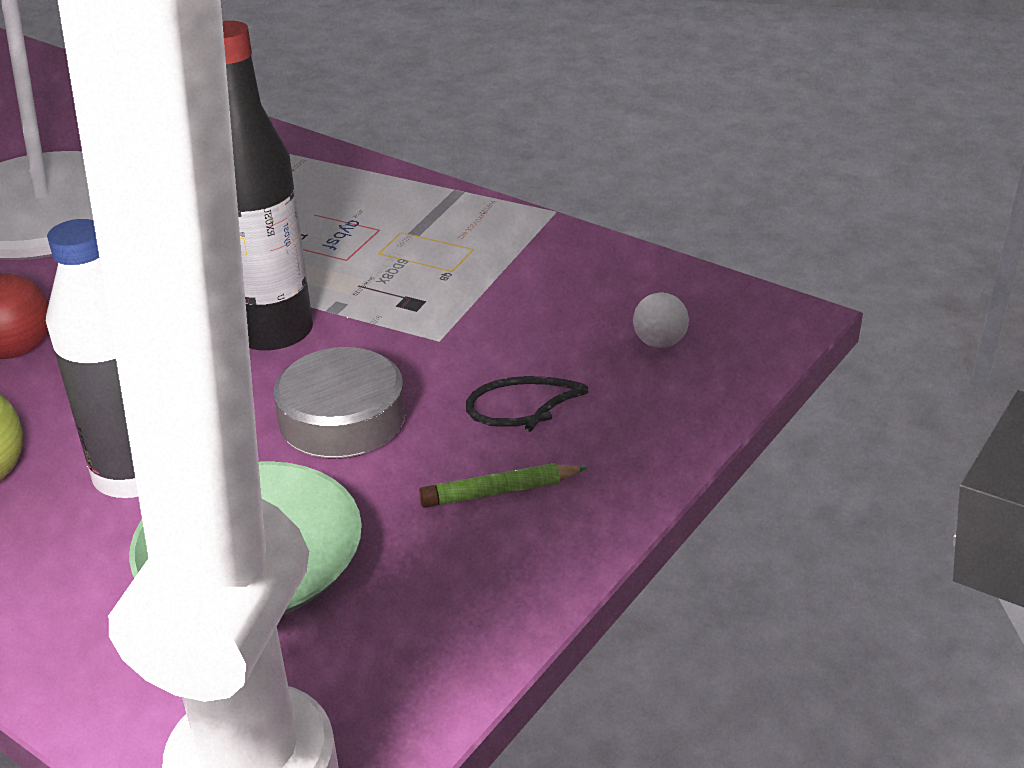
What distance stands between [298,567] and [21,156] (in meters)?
0.788

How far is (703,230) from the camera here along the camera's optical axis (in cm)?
257.4

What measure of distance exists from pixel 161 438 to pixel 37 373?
1.637ft

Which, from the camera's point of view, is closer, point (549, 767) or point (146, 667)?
point (146, 667)

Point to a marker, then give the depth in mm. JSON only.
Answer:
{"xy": [495, 484], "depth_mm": 798}

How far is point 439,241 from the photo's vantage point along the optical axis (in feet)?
3.466

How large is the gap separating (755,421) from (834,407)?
1.301m

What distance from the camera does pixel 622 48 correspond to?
3323mm

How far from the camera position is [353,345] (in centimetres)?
94.0

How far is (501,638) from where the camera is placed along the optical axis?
0.711 metres

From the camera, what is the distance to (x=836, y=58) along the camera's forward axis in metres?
3.242

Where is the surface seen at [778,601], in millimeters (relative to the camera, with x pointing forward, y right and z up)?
(1766, 366, -299)

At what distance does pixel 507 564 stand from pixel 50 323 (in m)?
0.301

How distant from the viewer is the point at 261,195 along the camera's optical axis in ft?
2.837

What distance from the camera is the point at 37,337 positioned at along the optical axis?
92.2cm

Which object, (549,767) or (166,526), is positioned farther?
(549,767)

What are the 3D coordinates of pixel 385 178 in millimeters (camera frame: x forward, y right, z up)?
(1146, -113, 183)

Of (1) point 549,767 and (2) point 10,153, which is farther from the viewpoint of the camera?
(1) point 549,767
